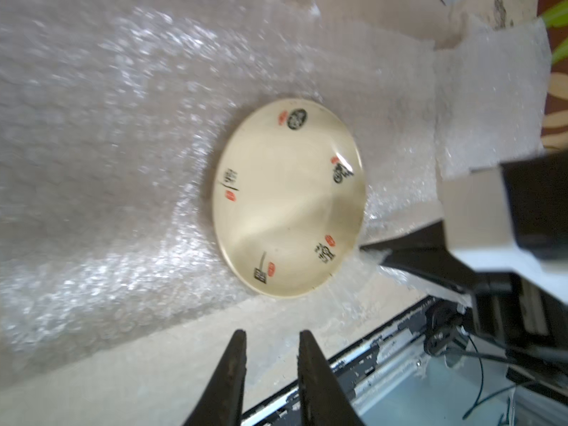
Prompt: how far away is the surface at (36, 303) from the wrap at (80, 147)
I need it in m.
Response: 0.087 meters

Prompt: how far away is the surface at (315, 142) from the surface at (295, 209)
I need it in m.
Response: 0.059 meters

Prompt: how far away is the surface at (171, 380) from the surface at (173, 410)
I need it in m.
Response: 0.024 meters

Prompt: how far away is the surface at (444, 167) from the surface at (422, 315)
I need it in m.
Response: 0.204 meters

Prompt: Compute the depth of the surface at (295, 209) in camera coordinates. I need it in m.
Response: 0.216 meters

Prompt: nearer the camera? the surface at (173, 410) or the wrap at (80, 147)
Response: the wrap at (80, 147)

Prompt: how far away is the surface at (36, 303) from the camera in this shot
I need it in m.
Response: 0.129 meters

